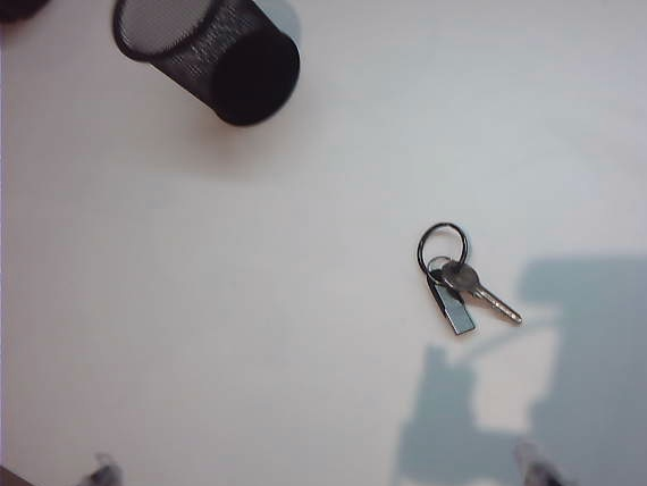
Query: Sorting the image centre and the basket located at (210, 51) by x ascending, which comes first, the centre or the object?
Result: The object
Query: If this photo were flipped top-to-bottom, on which side of centre would the keys located at (454, 278) be: left or right?
Result: Right
